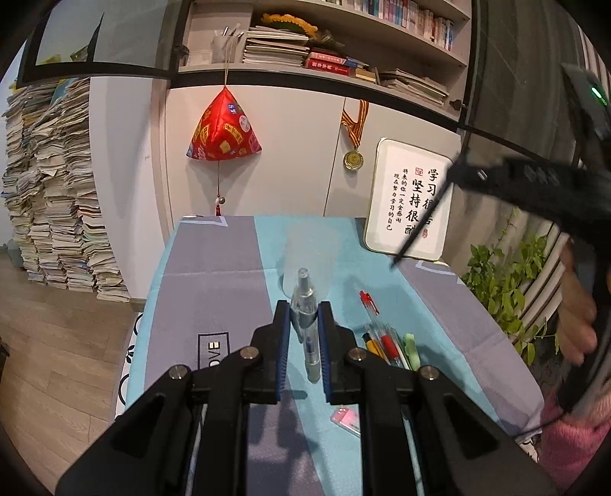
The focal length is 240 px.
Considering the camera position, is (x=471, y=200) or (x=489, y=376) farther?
(x=471, y=200)

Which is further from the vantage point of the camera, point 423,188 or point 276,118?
point 276,118

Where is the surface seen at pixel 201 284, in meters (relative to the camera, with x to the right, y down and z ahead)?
(-0.158, 0.054, 0.326)

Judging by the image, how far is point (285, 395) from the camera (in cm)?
21.3

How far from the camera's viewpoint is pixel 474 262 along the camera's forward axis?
60.5cm

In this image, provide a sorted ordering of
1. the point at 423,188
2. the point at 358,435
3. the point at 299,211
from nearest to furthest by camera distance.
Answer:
the point at 358,435 < the point at 423,188 < the point at 299,211

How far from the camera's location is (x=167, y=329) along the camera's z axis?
249 millimetres

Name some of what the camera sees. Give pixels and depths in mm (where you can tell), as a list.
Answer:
- blue-and-grey tablecloth (214,275): 348 mm
- small pink eraser (345,419): 189 mm
- clear plastic cup (305,263)
- clear-barrelled pen (307,324)
- black pen (420,225)
- framed calligraphy board (408,202): 452 mm

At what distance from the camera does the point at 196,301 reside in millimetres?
297

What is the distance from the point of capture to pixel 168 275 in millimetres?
325

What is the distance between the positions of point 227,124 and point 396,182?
395 millimetres

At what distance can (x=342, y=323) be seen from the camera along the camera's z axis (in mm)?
310

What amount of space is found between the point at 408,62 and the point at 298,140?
0.716 m

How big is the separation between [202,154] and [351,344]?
586 mm

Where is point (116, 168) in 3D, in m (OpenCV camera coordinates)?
(-0.551, -0.235, 0.480)

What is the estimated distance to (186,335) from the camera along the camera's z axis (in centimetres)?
24.9

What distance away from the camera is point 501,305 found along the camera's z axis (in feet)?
1.950

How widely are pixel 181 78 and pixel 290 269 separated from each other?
629 mm
